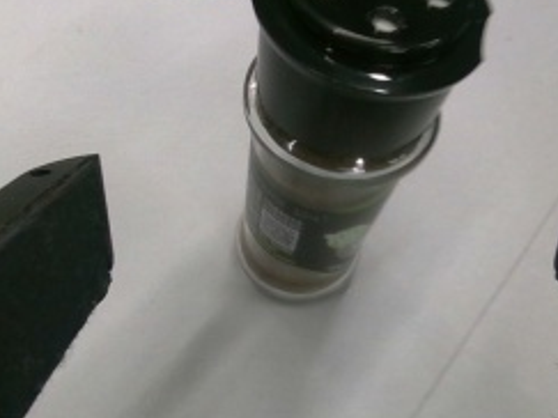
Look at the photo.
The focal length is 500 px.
Operator: When you look at this photo, can you tell me which of the two, the spot at [198, 338] or the spot at [478, 132], is positioned farther away from the camera that took it?
Robot: the spot at [478, 132]
Operator: Is the spot at [329, 203] nearer the camera than the spot at [159, 127], or is it the reverse?
Robot: the spot at [329, 203]
Operator: What's the depth to the spot at [520, 345]?
Robot: 6.4 inches
Operator: Range to the spot at [258, 416]?
Robot: 5.7 inches
Operator: Can you tell how far the spot at [136, 253] is from the camera?
Robot: 6.5 inches
